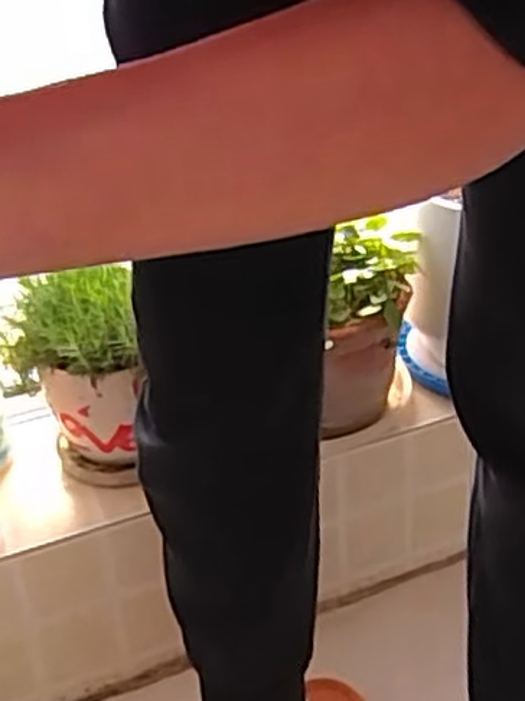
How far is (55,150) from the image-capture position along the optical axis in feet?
0.654

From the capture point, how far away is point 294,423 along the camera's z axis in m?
0.551

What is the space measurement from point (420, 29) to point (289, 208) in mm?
54

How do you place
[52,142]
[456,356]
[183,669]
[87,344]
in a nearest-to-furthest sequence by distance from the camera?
[52,142]
[456,356]
[87,344]
[183,669]

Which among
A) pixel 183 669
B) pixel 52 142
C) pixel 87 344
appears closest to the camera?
pixel 52 142

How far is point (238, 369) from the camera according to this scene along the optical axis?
52.3cm

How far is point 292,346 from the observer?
0.526 meters

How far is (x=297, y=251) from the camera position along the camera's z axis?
51.4cm

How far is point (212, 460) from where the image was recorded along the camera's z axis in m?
0.555

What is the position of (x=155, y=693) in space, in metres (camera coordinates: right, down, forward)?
(-0.101, 0.323, 0.866)

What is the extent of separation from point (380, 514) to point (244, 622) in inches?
12.31

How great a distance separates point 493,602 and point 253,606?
17.3cm

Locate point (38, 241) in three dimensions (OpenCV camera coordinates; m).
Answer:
(-0.052, -0.025, 0.209)

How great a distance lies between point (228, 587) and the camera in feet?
2.042

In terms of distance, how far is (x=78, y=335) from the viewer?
732 mm

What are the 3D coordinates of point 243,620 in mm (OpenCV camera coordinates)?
(-13, 188, 637)

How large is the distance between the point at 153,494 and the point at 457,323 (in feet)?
0.753

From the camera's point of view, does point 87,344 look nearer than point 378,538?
Yes

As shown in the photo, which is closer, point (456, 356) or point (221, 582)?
point (456, 356)

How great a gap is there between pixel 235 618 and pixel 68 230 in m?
0.480

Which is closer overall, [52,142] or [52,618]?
[52,142]

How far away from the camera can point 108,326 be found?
742 mm

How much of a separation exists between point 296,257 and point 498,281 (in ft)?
0.373
